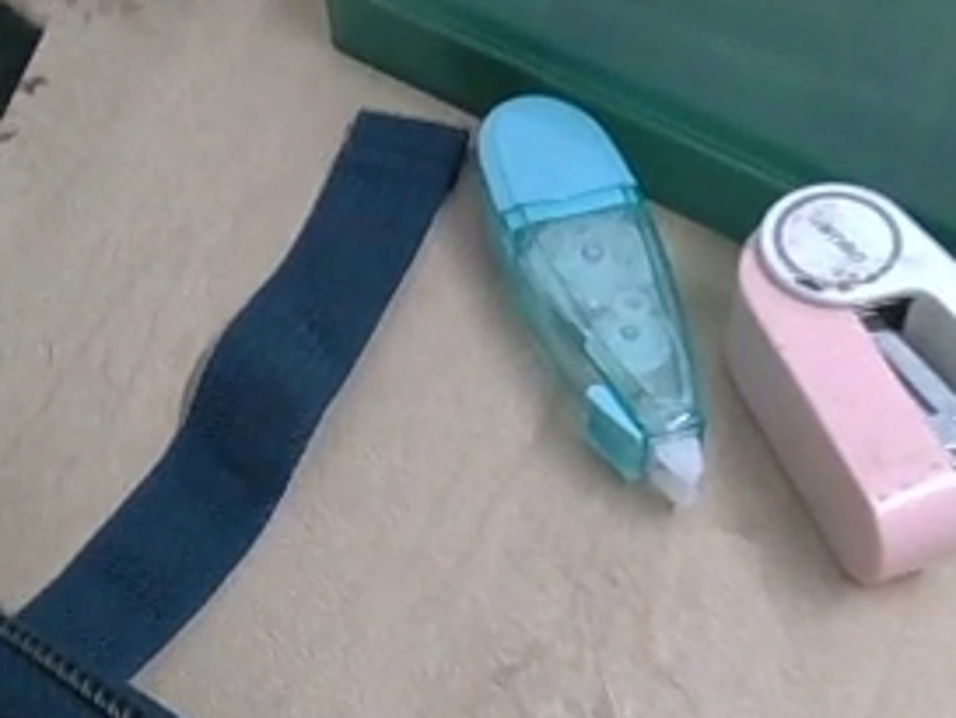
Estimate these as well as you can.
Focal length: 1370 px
Q1. In 'from the camera, the blue correction tape is on the ___ of the pink stapler', which option is correct, left or right?
A1. left

Q2. Which way should I push the pink stapler to get it farther from the blue correction tape: right or left, from the camera's view?
A2. right

